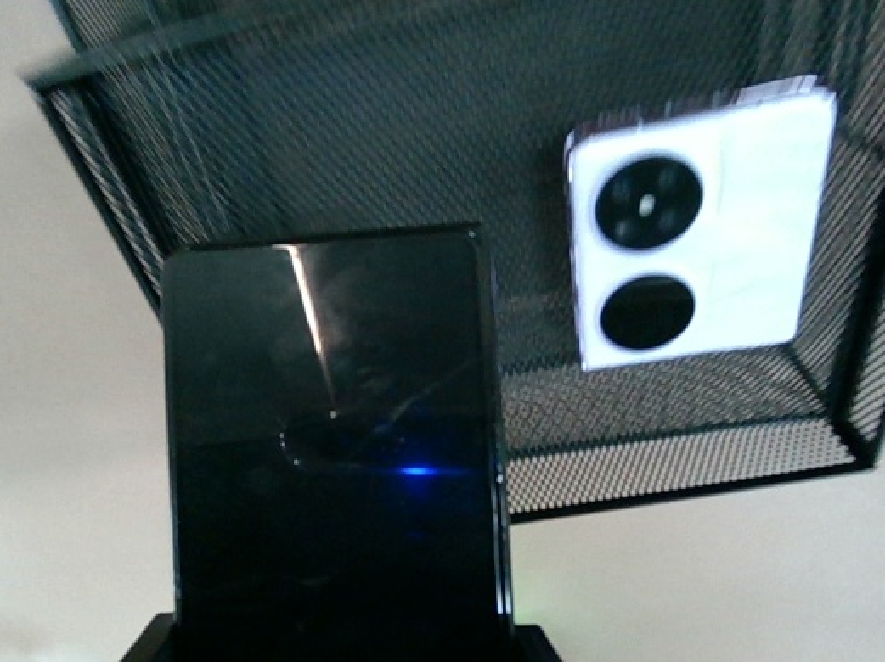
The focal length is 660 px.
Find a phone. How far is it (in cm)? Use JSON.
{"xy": [695, 204], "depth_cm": 20.4}
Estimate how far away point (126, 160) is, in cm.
19.9
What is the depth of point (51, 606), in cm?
59.2
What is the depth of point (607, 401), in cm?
30.3
